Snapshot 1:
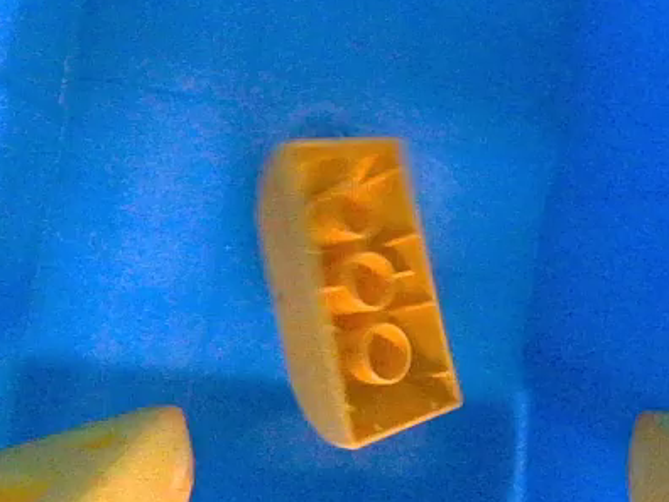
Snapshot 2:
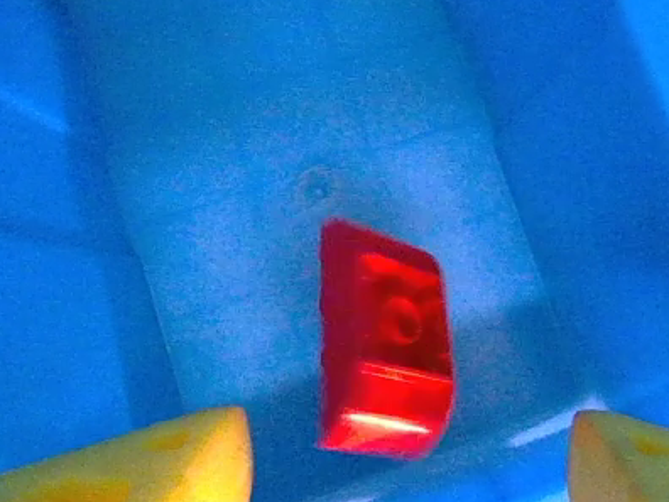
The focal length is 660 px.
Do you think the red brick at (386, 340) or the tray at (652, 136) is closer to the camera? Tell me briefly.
Looks like the tray.
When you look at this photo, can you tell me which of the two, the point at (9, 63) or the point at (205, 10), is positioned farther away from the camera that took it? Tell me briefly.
The point at (205, 10) is the farther one.
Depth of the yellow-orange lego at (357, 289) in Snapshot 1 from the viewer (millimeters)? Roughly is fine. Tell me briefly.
It's 131 millimeters away.
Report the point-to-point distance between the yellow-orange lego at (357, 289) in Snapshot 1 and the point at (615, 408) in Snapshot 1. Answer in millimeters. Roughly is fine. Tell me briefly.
Just about 64 millimeters.
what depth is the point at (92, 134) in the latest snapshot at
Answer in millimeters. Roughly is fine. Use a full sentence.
The point at (92, 134) in the latest snapshot sits about 219 millimeters away.
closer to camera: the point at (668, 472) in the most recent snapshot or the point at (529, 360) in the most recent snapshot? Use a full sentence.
The point at (668, 472) in the most recent snapshot is closer.
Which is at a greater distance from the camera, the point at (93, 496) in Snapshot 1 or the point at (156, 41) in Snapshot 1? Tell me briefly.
I think the point at (156, 41) in Snapshot 1.
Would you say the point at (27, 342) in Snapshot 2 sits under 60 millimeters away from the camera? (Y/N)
N.
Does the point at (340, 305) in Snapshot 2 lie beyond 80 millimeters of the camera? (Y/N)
Y.
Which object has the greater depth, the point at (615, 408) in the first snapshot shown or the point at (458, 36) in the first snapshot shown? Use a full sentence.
My answer is the point at (458, 36) in the first snapshot shown.
